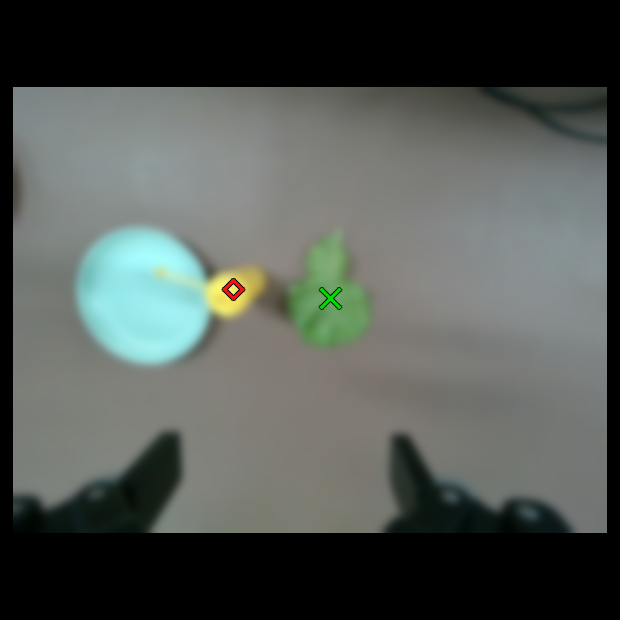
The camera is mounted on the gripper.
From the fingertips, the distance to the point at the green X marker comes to 366 millimetres.
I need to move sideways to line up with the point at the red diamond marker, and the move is 71 millimetres to the left.
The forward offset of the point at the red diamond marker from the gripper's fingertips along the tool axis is 229 millimetres.
